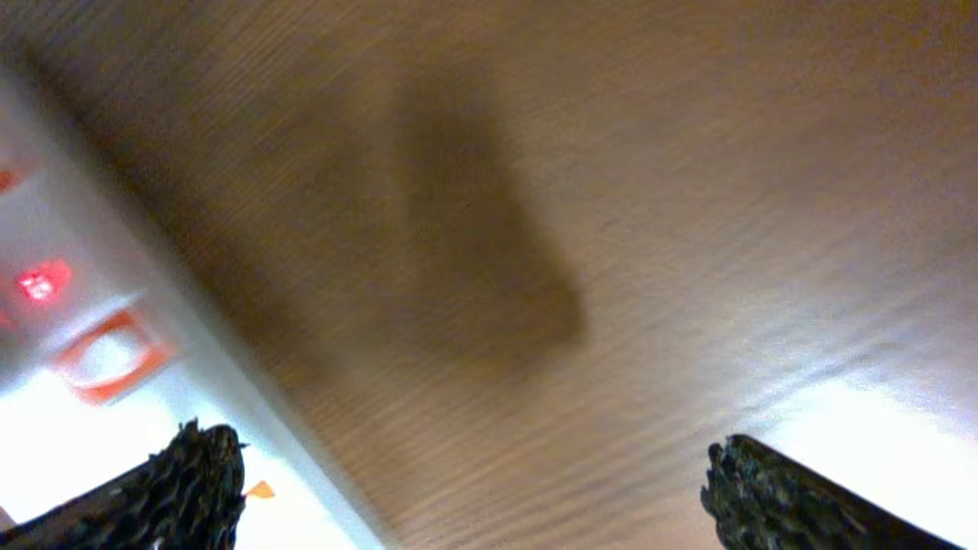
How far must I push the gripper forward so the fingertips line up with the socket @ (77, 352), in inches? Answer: Around 1.1 inches.
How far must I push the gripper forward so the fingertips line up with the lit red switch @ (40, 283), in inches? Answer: Around 1.4 inches.
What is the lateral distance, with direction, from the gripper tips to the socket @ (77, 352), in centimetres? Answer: 10.0 centimetres left.
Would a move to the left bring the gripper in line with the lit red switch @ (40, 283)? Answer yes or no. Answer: Yes.
